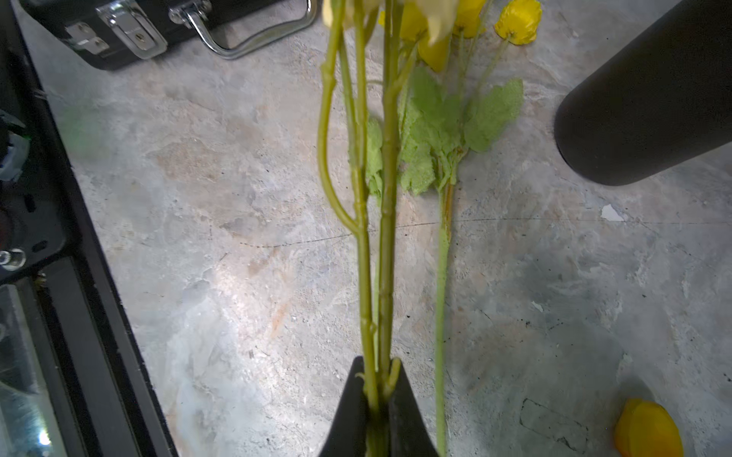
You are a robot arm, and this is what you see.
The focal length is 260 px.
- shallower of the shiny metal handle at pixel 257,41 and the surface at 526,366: the surface at 526,366
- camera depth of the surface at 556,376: 21 cm
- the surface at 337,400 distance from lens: 19 cm
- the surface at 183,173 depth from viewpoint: 22 cm
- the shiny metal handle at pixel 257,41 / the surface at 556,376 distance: 38 cm
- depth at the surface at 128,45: 22 cm
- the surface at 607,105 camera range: 20 cm
